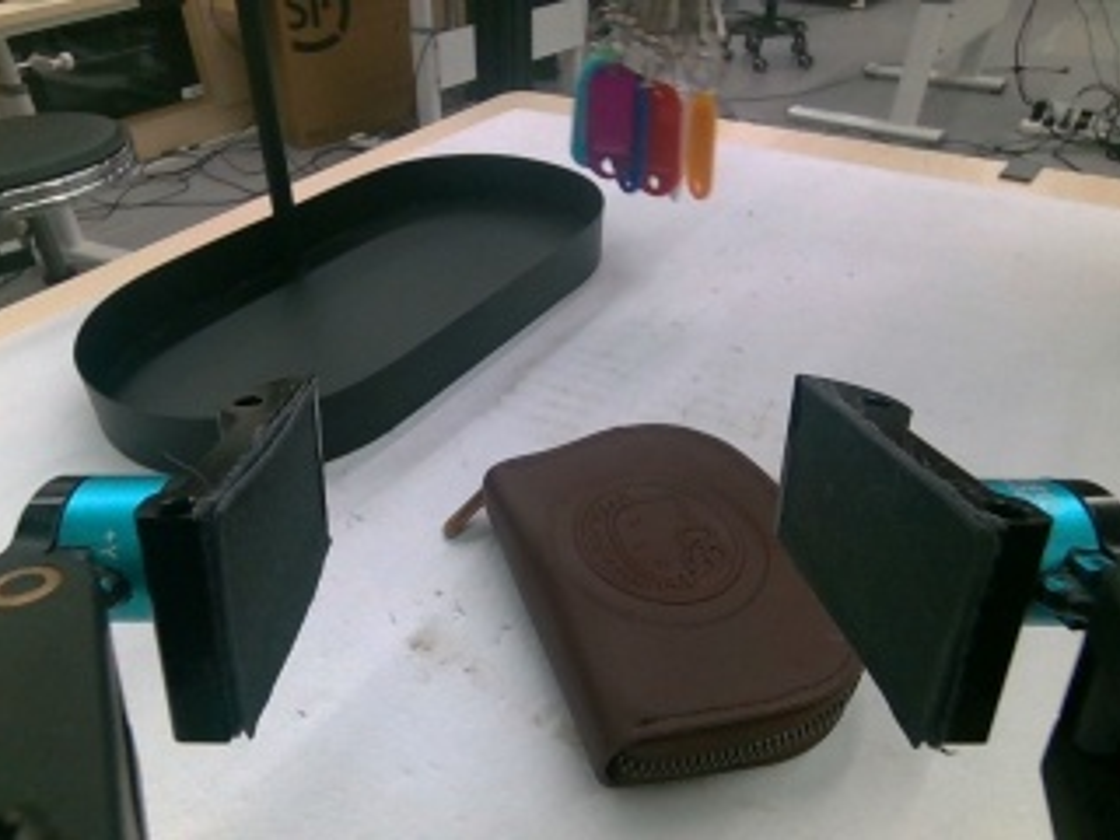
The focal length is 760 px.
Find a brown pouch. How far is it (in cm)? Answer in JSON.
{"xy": [701, 656], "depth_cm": 18.9}
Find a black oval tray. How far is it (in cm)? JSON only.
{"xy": [365, 292], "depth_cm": 40.3}
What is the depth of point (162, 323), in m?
0.374
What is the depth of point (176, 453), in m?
0.282
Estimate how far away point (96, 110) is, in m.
2.377
